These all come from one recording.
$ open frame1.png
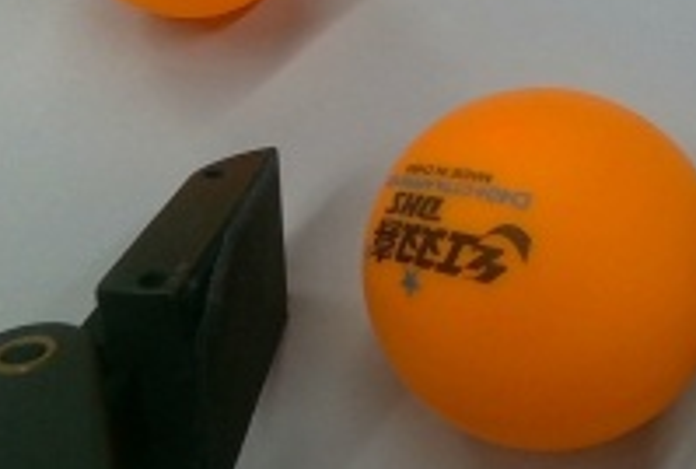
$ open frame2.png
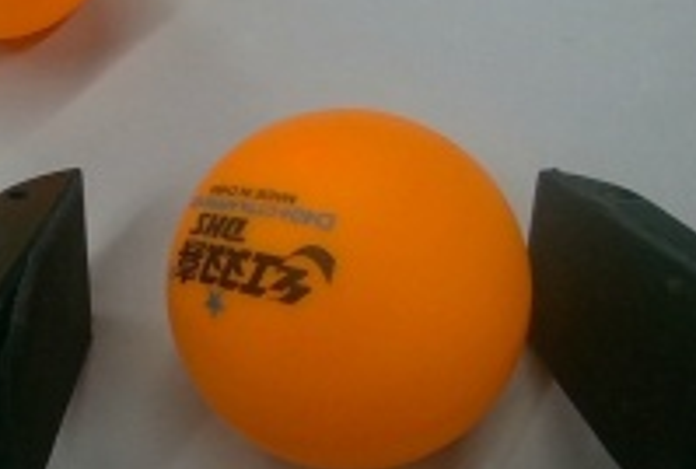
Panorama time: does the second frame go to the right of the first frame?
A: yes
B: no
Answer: A
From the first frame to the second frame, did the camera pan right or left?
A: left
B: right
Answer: B
